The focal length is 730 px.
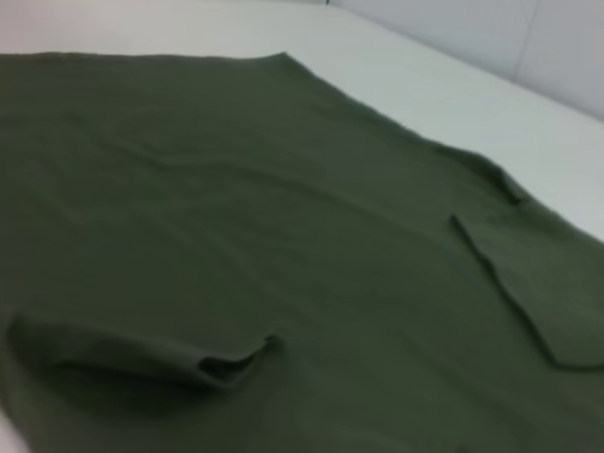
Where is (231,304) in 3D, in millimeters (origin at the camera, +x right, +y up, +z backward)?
(-39, -43, -402)

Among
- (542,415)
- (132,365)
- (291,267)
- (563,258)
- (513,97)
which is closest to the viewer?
(132,365)

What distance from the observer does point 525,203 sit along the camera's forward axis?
599mm

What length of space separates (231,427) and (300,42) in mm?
754

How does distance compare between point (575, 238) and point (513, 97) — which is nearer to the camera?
point (575, 238)

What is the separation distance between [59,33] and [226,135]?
0.284 metres

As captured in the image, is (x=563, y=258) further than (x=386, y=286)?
Yes

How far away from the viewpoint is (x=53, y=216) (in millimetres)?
448

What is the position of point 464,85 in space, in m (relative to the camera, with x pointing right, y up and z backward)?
(0.215, 0.187, -0.979)

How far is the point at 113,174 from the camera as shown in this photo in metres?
0.517

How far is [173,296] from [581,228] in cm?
37.0

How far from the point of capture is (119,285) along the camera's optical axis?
398 mm

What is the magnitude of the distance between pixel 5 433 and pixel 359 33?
94.1 centimetres

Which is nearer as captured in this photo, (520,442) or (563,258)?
(520,442)

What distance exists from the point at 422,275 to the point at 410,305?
0.042 m

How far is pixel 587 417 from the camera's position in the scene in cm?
37.4

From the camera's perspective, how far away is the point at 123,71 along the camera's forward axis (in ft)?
2.381

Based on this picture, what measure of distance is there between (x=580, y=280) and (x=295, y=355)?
9.49 inches

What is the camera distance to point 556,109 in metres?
0.965

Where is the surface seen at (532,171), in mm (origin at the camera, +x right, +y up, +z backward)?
(226, 54, -718)

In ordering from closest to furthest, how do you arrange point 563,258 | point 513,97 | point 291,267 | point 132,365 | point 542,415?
point 132,365
point 542,415
point 291,267
point 563,258
point 513,97

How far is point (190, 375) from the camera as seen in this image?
0.319 metres

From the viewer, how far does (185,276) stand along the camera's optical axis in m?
0.418
